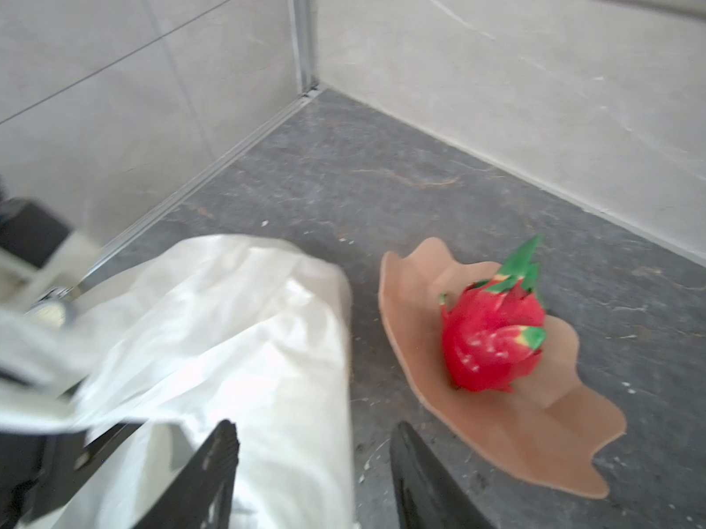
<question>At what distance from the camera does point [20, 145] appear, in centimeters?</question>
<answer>34.7 cm</answer>
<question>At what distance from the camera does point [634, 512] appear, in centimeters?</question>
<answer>31.4 cm</answer>
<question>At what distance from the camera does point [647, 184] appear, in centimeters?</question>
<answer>44.3 cm</answer>
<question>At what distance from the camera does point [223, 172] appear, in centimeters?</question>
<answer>51.8 cm</answer>
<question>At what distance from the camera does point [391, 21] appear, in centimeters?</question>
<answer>50.8 cm</answer>
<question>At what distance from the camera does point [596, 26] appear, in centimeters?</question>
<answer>37.9 cm</answer>
